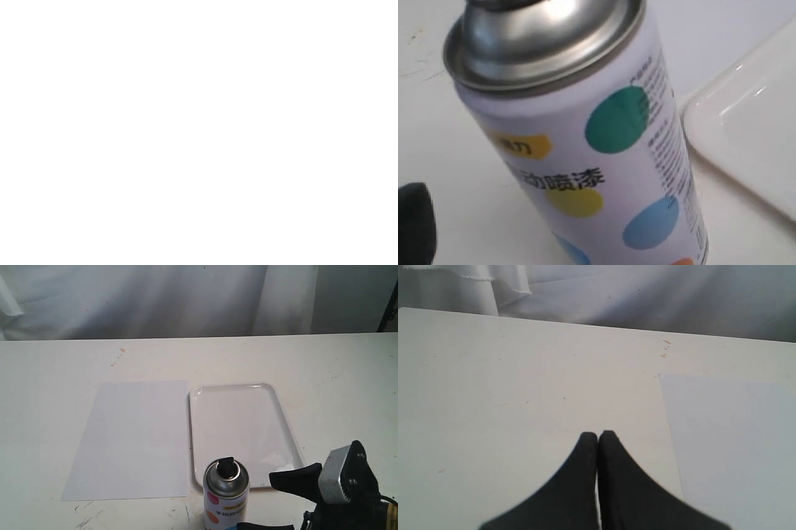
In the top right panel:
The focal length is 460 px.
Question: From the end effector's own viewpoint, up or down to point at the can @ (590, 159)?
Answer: up

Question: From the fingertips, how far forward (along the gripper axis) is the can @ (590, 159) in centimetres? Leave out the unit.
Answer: 1.3

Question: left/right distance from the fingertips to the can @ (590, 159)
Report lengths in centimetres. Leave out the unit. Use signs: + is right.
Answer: -0.6

